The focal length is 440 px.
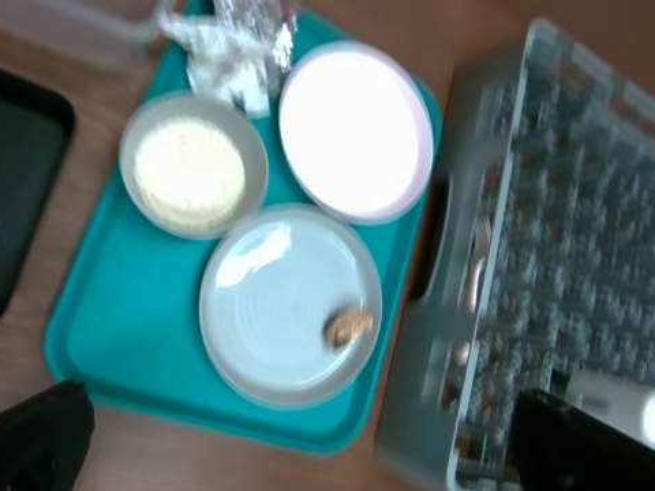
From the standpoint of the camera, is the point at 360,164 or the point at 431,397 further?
the point at 360,164

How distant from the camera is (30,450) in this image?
0.072 metres

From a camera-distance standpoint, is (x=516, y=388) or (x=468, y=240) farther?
(x=516, y=388)

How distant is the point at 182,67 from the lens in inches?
15.66

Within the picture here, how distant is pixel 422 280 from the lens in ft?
1.664

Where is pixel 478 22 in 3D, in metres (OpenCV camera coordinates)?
(0.198, -0.295, 0.594)

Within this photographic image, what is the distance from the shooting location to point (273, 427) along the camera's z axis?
41.3 cm

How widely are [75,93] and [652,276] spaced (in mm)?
789

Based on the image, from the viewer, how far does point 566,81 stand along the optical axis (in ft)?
1.810

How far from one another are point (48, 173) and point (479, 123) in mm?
430

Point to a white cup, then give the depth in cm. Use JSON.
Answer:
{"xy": [629, 411], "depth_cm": 49.2}

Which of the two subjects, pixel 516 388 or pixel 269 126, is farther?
pixel 516 388

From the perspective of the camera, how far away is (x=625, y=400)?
0.502 metres

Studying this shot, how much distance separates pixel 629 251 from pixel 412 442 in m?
0.463

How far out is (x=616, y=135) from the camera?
62.6cm

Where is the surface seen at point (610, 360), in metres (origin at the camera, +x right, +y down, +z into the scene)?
(0.387, 0.158, 0.624)

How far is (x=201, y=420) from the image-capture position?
377 mm

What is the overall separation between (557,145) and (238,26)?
1.476 ft
